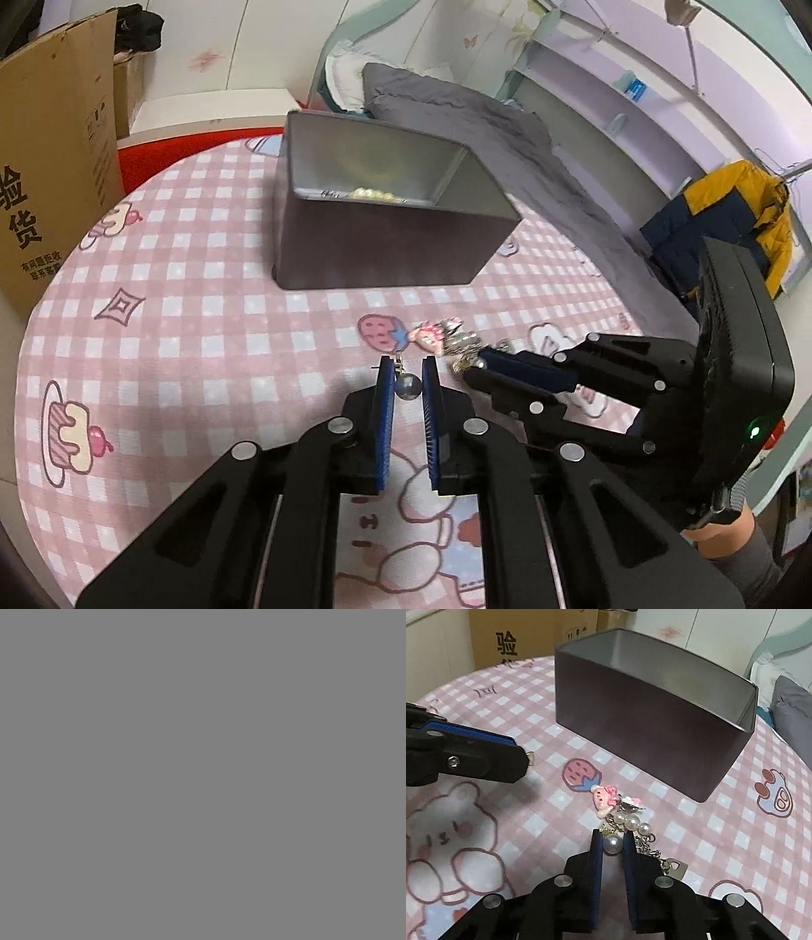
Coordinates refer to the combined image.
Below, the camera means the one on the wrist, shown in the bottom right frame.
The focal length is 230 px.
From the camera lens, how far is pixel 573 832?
13.2 cm

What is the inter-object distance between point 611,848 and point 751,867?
98 millimetres

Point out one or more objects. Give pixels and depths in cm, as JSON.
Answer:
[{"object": "pink doll charm", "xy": [606, 797], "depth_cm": 14.3}]

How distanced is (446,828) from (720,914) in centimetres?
15.2

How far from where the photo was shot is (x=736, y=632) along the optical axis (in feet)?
3.09

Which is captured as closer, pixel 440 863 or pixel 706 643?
pixel 440 863

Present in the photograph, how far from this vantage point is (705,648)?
1.08 meters

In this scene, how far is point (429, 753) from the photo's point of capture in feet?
0.20

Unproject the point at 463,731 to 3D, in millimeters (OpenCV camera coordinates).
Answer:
(-69, -21, 94)

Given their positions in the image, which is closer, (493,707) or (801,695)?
(493,707)

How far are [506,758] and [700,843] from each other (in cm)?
12.3

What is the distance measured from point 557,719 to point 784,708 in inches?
39.17

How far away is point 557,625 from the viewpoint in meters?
0.61

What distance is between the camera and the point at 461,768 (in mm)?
81

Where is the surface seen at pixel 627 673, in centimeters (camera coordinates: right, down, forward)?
(1.0, -5.9, 12.7)

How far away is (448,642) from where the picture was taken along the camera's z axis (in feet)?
2.10

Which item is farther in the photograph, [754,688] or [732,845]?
[754,688]

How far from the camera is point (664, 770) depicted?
158mm
